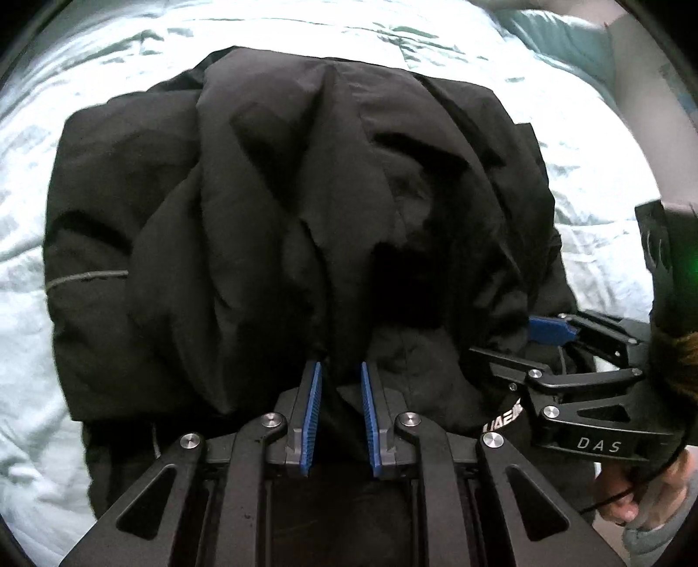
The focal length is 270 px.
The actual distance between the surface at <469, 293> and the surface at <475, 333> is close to 2.3 cm.
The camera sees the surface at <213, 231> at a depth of 9.6 cm.
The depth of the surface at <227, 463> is 6.1 cm.
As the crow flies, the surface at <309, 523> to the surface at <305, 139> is 21.2 cm.
